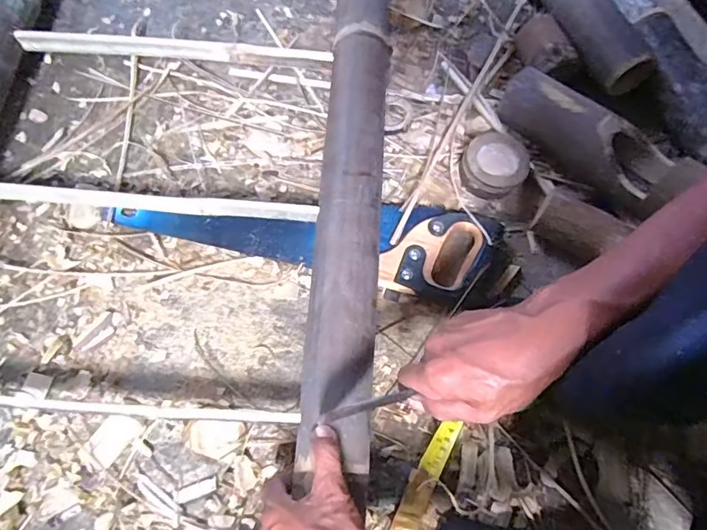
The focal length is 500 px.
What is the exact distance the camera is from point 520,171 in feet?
1.970

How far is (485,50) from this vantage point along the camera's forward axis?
0.714 m

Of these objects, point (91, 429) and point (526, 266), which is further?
point (526, 266)

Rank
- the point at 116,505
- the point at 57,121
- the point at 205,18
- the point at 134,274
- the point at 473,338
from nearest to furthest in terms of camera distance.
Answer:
1. the point at 473,338
2. the point at 116,505
3. the point at 134,274
4. the point at 57,121
5. the point at 205,18

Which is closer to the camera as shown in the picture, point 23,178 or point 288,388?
point 288,388

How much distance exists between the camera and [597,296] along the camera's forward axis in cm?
33.9

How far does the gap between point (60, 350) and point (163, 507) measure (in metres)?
0.200

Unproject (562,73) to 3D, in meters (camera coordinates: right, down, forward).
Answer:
(0.268, -0.245, 0.643)

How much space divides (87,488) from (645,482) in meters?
0.560

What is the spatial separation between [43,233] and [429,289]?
0.452m

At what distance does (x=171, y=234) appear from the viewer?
0.589 metres

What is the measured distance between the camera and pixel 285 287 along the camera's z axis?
0.578 metres

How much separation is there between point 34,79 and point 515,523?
2.587 feet

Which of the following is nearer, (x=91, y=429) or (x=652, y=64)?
(x=91, y=429)

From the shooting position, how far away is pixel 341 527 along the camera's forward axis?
37.8cm

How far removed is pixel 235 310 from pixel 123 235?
0.165 metres

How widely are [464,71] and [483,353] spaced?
47.7cm

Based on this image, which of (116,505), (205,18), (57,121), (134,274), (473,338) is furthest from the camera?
(205,18)

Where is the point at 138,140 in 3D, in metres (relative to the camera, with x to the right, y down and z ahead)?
(-0.275, -0.159, 0.642)

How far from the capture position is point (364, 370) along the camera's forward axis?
18.76 inches

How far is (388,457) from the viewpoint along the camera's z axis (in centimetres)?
51.1

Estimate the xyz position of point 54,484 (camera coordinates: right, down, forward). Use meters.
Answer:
(-0.293, 0.215, 0.490)

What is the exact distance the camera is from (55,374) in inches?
20.79
